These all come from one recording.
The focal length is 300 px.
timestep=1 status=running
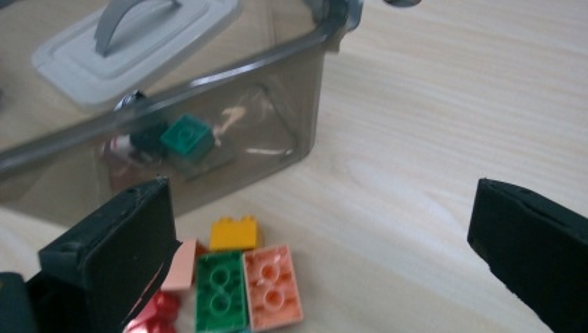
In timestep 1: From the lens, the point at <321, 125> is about 0.28 metres away.
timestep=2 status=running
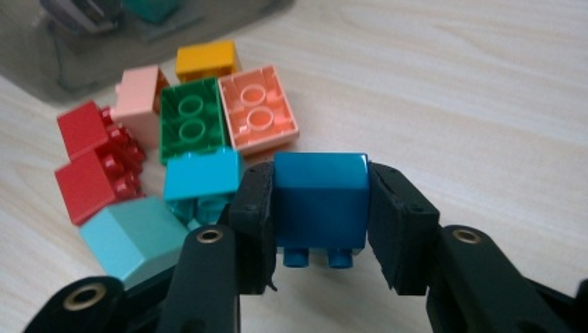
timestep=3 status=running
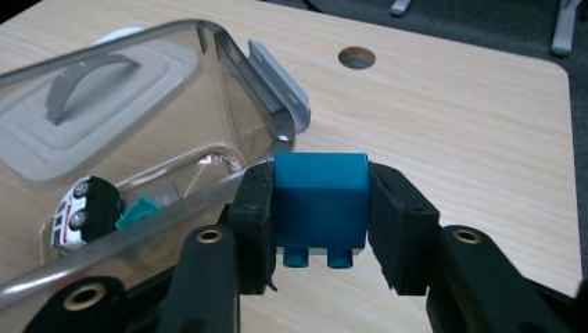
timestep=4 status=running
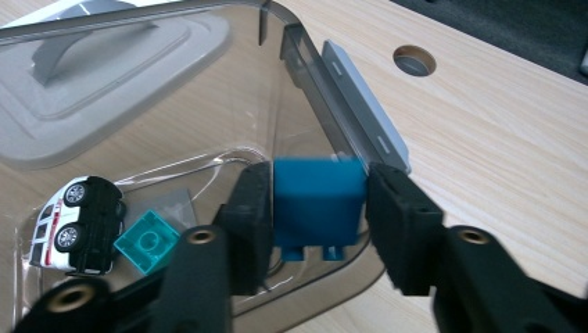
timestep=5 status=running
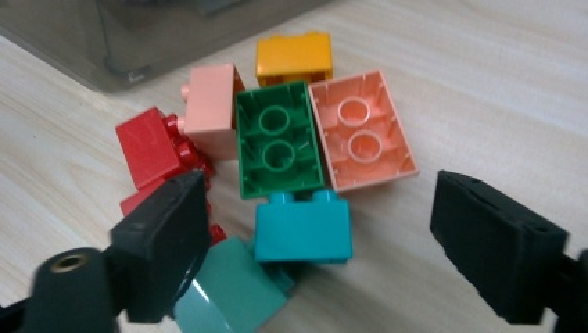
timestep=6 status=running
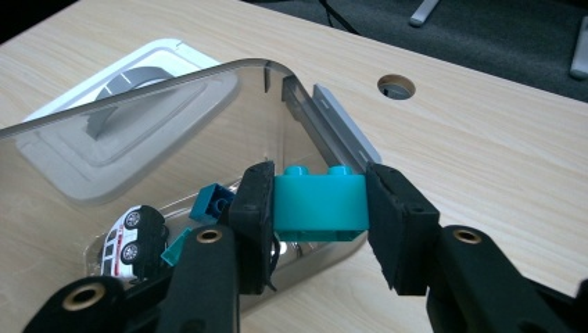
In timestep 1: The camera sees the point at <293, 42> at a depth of 0.15 metres.
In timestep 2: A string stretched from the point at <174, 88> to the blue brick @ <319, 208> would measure 0.11 metres.
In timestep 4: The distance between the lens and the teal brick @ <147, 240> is 0.20 metres.
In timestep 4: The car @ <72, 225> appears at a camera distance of 0.18 metres.
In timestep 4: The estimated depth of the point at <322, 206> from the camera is 0.09 metres.
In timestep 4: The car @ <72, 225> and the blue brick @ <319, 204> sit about 0.17 metres from each other.
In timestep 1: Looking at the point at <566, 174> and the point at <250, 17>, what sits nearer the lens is the point at <566, 174>.
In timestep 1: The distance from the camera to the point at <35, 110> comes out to 0.33 metres.
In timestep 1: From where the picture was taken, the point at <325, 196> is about 0.24 metres away.
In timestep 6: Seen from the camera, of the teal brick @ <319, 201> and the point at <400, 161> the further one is the point at <400, 161>.
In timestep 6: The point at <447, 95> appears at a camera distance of 0.39 metres.
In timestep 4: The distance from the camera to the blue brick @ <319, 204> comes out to 0.09 metres.
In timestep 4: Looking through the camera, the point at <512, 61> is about 0.35 metres away.
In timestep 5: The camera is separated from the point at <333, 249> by 0.10 metres.
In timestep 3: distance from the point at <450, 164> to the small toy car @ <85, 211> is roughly 0.33 metres
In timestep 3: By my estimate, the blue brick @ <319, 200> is 0.09 metres from the camera.
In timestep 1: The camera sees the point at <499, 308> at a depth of 0.19 metres.
